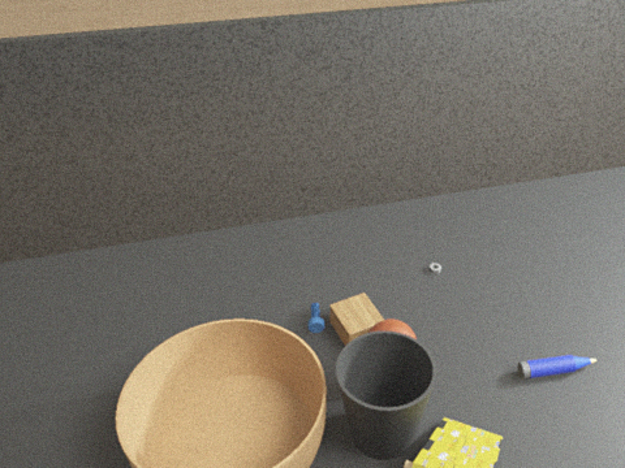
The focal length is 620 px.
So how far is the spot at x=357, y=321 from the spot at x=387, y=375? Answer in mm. 93 mm
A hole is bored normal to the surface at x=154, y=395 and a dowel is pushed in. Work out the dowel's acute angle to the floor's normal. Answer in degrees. 79 deg
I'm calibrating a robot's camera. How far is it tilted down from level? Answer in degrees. 38 deg
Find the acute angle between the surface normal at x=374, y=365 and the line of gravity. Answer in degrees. 82 deg
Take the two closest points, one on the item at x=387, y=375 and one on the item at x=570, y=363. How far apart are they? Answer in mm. 127 mm
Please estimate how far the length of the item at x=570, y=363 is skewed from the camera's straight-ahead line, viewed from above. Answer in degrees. 86 deg
